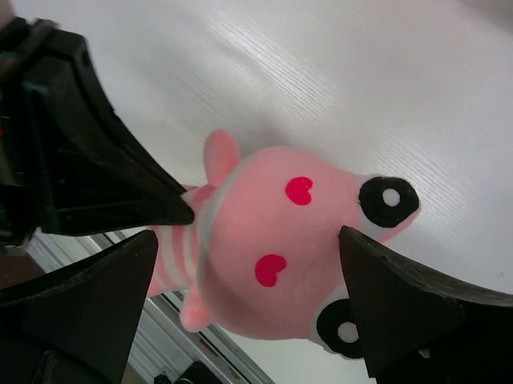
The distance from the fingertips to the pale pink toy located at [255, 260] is 1.7 cm.
